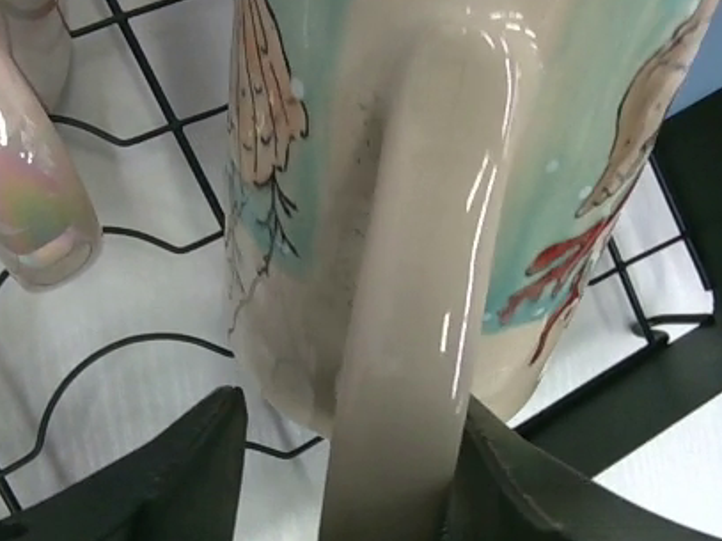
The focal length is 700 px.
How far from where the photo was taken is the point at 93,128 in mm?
201

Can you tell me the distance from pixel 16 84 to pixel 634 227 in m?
0.228

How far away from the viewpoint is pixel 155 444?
0.106 metres

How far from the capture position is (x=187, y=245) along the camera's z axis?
0.688 feet

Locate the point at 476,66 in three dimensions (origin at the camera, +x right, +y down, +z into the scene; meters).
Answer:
(0.014, -0.025, 0.089)

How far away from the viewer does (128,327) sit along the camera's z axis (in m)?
0.202

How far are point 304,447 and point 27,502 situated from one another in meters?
0.082

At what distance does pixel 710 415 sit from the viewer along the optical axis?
0.961 feet

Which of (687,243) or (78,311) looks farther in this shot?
(687,243)

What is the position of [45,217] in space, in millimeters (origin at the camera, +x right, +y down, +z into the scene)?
(-52, -9, 113)

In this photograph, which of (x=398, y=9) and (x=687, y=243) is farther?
(x=687, y=243)

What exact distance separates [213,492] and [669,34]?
0.098 m

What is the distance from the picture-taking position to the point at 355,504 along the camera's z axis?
0.098 meters

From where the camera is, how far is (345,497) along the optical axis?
0.098m

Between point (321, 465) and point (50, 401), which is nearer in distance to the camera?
point (50, 401)

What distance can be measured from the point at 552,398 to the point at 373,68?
18.7 centimetres

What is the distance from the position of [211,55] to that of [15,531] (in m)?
0.176

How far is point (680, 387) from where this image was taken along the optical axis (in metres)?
0.223

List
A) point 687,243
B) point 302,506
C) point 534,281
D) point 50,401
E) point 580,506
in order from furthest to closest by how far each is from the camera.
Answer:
point 687,243, point 302,506, point 50,401, point 534,281, point 580,506

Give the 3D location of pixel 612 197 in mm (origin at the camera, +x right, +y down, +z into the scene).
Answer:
(42, -12, 118)

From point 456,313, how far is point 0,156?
0.236 feet

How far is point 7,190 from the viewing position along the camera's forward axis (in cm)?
10.6

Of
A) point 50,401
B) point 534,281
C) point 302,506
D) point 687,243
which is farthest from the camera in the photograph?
point 687,243
